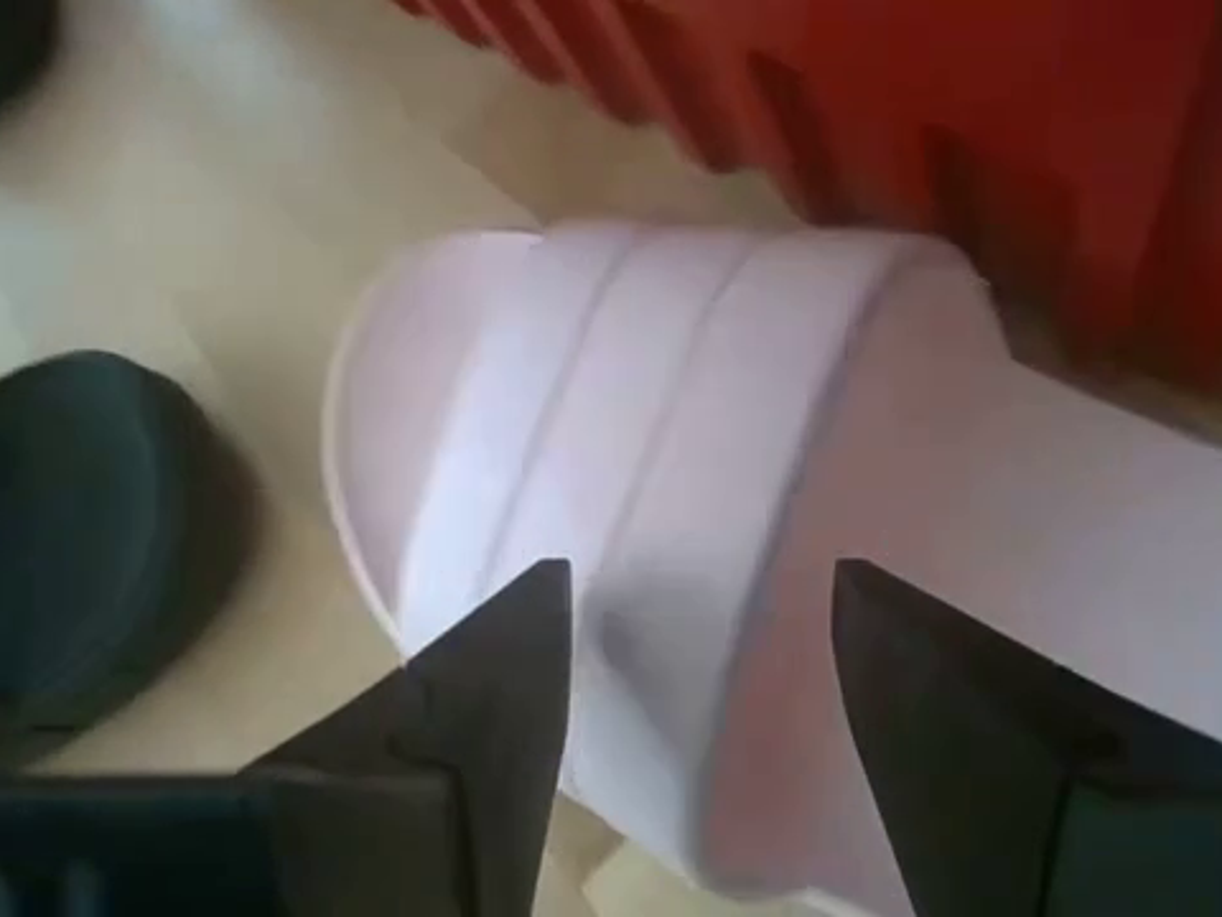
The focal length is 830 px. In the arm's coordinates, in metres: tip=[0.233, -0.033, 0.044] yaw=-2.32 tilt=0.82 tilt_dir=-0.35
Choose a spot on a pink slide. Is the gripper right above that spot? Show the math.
Pink slide: pixel (703, 408)
Going straight down, the gripper lands at: (722, 598)
Offset right in the image ≈ 0.000 m
Offset up in the image ≈ 0.025 m
Image right, in the arm's axes = (cos(yaw), sin(yaw)) = (cos(-2.32), sin(-2.32)) = (-0.681, -0.732)
Image up, in the arm's axes = (-sin(yaw), cos(yaw)) = (0.732, -0.681)
Move = offset right × image right + offset up × image up = 0.000 × (-0.681, -0.732) + 0.025 × (0.732, -0.681) = (0.018, -0.017) m
Target = tip + move = (0.233, -0.033) + (0.018, -0.017) = (0.251, -0.050) m
Length of the move = √(0.018² + (-0.017)²) = 0.025 m
Lined up (within 0.02 m)? 0.025 ≥ 0.02, so no
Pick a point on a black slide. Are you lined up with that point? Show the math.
Black slide: pixel (42, 500)
Going straight down, the gripper lands at: (722, 598)
Offset right in the image ≈ -0.178 m
Offset up in the image ≈ 0.040 m
Image right, in the arm's axes = (cos(yaw), sin(yaw)) = (cos(-2.32), sin(-2.32)) = (-0.681, -0.732)
Image up, in the arm's axes = (-sin(yaw), cos(yaw)) = (0.732, -0.681)
Move = offset right × image right + offset up × image up = -0.178 × (-0.681, -0.732) + 0.040 × (0.732, -0.681) = (0.150, 0.103) m
Target = tip + move = (0.233, -0.033) + (0.150, 0.103) = (0.383, 0.070) m
Length of the move = √(0.150² + 0.103²) = 0.182 m
Lined up (within 0.02 m)? 0.182 ≥ 0.02, so no
